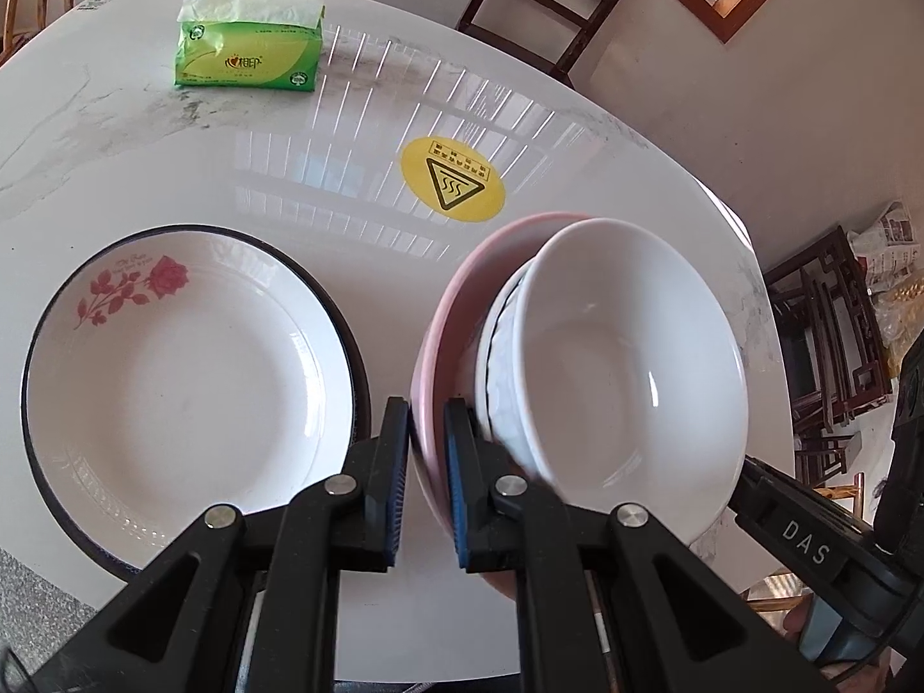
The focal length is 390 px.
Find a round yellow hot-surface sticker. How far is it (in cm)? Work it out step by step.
Position in the image: (452, 180)
Endpoints: (404, 145), (499, 212)
Apparent span = √((499 − 404)² + (212 − 145)²) = 116 px
Real span ≈ 10.2 cm
Distance from the camera = focal length × real span / apparent span = 390 × 10.2 / 116 = 34.3 cm
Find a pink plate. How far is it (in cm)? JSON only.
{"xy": [433, 366], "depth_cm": 11.1}
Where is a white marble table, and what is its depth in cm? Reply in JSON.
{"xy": [112, 168], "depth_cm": 21.4}
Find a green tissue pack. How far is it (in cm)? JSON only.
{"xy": [251, 43], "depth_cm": 24.8}
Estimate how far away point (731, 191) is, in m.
1.264
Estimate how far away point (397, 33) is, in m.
0.417
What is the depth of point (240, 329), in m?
0.193
